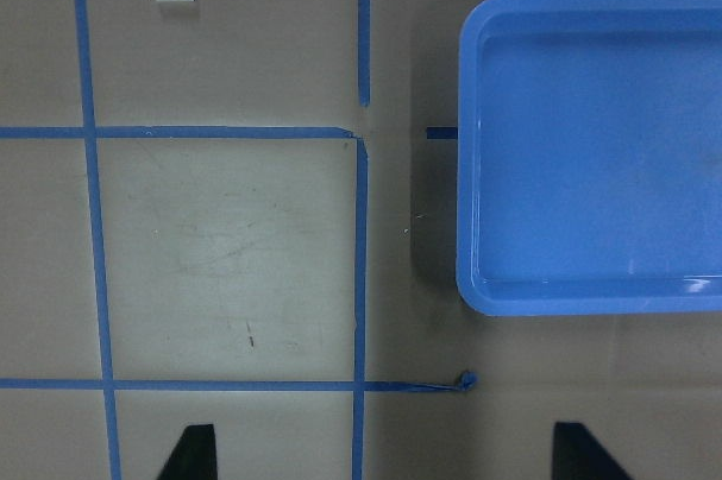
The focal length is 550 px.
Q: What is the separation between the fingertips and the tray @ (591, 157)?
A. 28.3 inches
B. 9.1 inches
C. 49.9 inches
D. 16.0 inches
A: D. 16.0 inches
